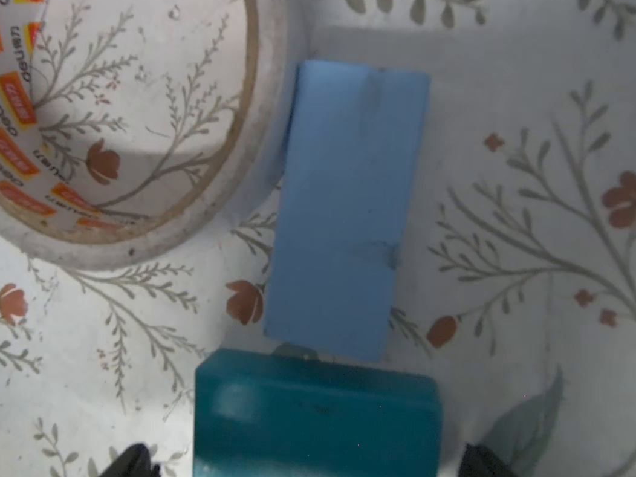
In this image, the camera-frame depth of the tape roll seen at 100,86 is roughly 0.115 m.
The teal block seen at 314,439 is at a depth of 0.097 m.
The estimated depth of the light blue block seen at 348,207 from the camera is 0.090 m.
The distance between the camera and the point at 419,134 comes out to 0.088 m.
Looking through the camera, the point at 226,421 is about 0.100 m away.
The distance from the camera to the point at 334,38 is 0.103 m.
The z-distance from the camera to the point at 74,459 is 0.129 m.
